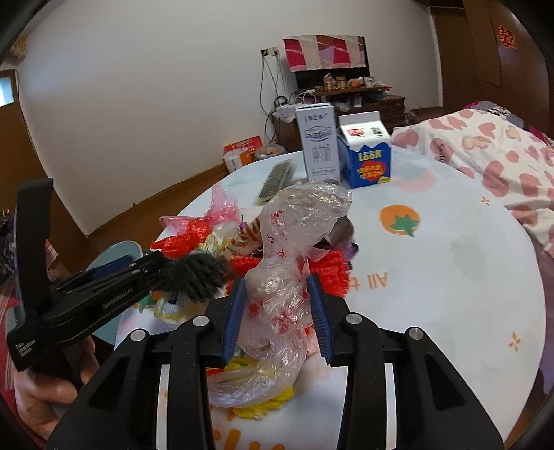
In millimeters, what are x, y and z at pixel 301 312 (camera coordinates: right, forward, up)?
(15, 111, -47)

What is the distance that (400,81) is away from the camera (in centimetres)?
202.3

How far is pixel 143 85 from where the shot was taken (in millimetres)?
1278

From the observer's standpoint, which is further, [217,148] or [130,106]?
[217,148]

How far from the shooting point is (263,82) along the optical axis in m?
1.66

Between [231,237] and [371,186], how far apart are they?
228 millimetres

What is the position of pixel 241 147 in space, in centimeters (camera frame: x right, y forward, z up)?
(-27.9, 174.9, 68.6)

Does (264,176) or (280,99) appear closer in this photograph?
(264,176)

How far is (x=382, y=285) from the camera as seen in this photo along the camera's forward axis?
0.18m

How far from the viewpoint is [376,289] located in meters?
0.18

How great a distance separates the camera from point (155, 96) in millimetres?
1388

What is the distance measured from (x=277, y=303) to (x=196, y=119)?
197.4 cm

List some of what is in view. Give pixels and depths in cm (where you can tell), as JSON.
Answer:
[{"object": "blue milk carton", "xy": [367, 152], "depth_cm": 27.9}, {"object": "white carton", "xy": [319, 142], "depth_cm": 29.5}, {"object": "flat dark packet", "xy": [277, 179], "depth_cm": 35.3}, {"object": "crumpled clear plastic bag", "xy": [294, 243]}, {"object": "round table", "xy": [450, 277], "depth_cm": 16.1}]

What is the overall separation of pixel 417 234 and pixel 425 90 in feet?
12.24

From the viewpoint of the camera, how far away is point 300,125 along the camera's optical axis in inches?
11.03

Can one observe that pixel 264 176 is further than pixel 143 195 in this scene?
No

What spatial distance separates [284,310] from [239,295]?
27mm

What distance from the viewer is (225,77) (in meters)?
1.52
